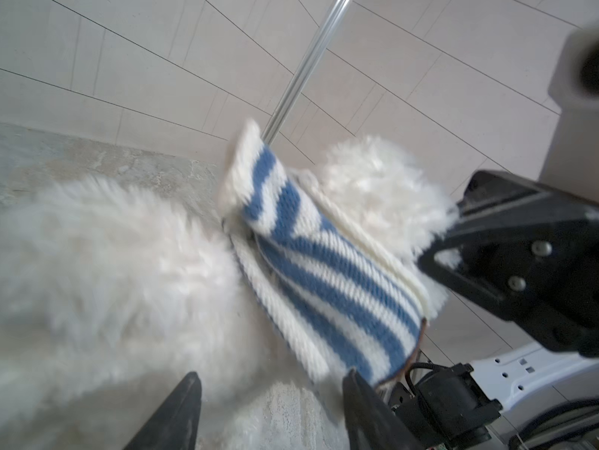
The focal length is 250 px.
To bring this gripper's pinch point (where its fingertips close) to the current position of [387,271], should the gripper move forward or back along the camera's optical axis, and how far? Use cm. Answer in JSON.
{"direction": "forward", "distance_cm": 2.0}

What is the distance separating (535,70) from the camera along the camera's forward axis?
60.8cm

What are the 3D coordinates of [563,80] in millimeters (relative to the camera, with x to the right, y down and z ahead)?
(127, -65, 143)

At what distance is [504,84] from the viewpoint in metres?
0.63

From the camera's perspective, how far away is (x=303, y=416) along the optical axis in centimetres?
34.5

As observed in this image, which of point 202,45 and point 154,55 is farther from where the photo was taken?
point 202,45

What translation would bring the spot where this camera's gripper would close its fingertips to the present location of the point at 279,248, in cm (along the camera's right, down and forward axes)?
(0.3, -4.6, 1.3)

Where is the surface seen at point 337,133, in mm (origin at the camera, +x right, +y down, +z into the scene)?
(111, -261, 809)

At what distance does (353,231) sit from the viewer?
0.360 feet

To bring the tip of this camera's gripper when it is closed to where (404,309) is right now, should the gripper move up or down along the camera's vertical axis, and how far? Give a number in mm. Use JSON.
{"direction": "up", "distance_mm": 24}

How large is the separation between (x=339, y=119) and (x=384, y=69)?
161mm

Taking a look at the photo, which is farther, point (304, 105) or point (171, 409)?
point (304, 105)

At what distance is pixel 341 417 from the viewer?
0.09m

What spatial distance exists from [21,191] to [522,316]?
554 mm

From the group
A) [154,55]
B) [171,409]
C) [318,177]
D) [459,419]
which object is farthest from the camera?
[154,55]

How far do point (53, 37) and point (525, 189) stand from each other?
2.134 feet

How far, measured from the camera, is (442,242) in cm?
13.8

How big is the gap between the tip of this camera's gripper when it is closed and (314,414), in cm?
33.7

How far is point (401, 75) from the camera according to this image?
2.369ft

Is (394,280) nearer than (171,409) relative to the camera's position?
No

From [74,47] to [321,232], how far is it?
0.60m

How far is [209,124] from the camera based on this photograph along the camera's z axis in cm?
72.1

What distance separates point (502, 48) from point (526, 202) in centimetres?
68.0

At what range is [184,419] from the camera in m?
0.07

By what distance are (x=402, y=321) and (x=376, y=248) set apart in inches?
1.13

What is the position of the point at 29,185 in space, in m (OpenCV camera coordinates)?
(-0.399, -0.055, 0.331)

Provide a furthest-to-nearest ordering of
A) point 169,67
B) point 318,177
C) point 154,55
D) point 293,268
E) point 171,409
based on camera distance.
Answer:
point 169,67 > point 154,55 > point 318,177 > point 293,268 > point 171,409
